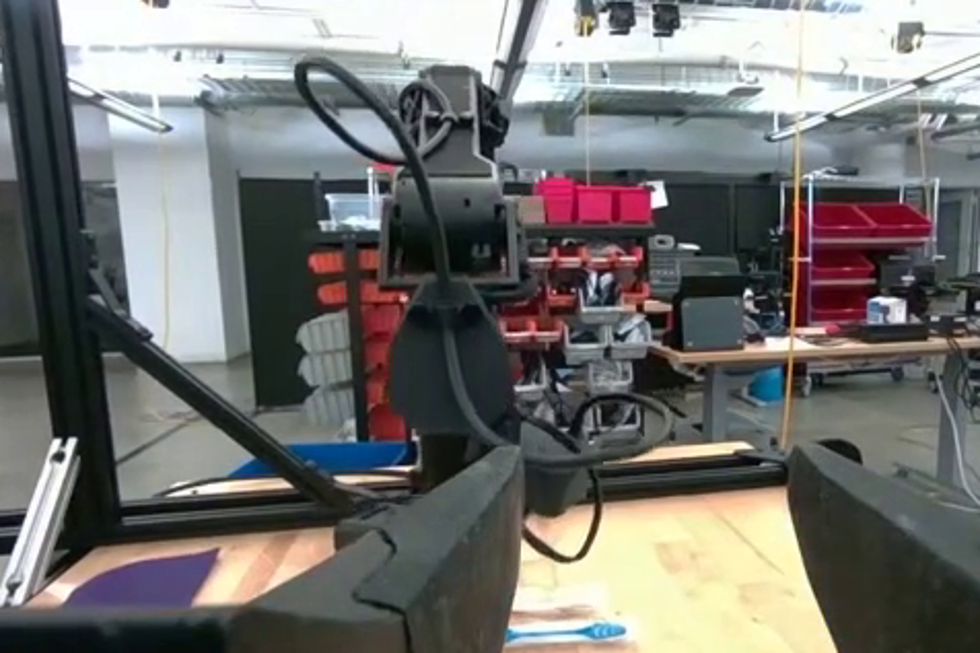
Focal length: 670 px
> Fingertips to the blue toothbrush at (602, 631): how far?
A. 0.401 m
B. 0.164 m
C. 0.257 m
A. 0.401 m
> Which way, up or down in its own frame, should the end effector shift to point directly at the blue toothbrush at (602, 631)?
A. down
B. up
A. down
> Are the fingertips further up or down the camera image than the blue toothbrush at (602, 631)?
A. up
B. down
A. up
